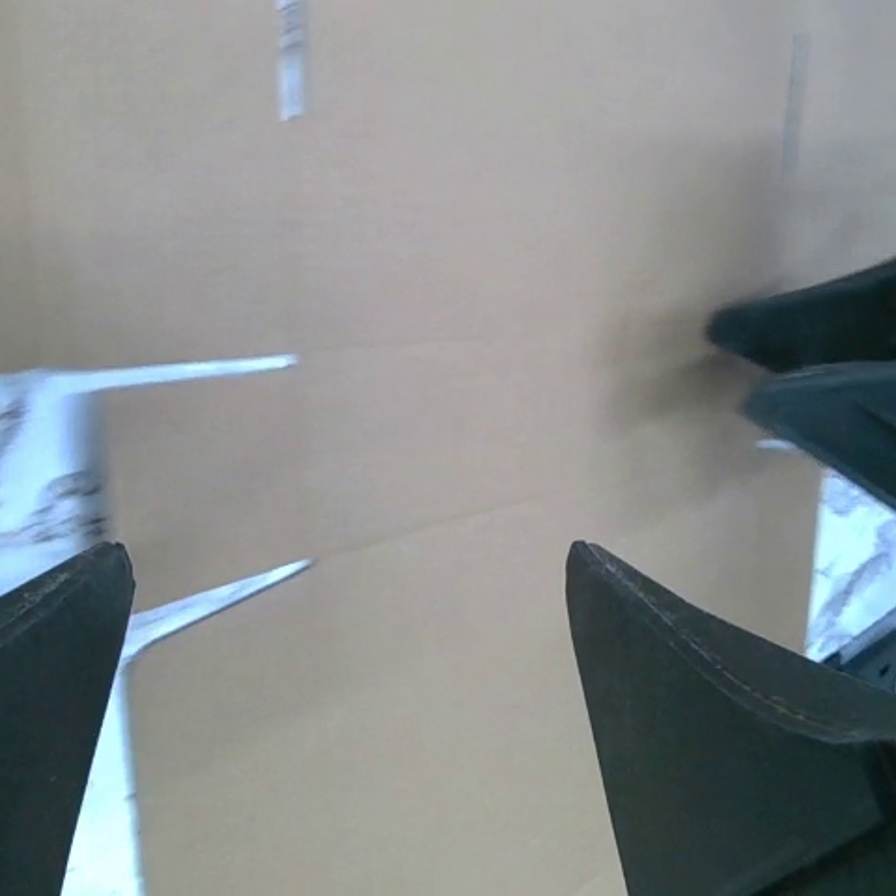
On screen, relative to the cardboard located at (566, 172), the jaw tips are lower.
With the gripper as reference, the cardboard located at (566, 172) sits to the right.
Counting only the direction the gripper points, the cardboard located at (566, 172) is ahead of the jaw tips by 16.8 cm.
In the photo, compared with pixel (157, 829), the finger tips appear higher.
